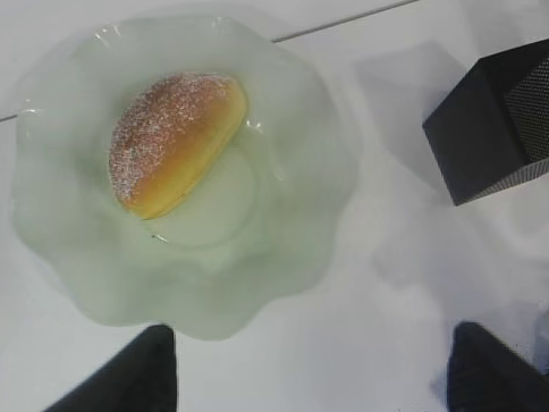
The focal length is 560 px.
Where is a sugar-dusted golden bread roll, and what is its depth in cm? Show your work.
Position in the image: (178, 126)
Edge pixels: (120, 201), (216, 74)
Apparent size = √((216 - 120)² + (201 - 74)²) = 159 px
Actual size ≈ 10.7 cm
Depth = focal length · actual size / apparent size = 560 · 10.7 / 159 = 37.7 cm
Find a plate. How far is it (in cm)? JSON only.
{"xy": [248, 241], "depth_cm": 40.8}
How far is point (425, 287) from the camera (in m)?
0.42
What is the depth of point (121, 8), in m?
0.44
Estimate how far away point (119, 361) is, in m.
0.10
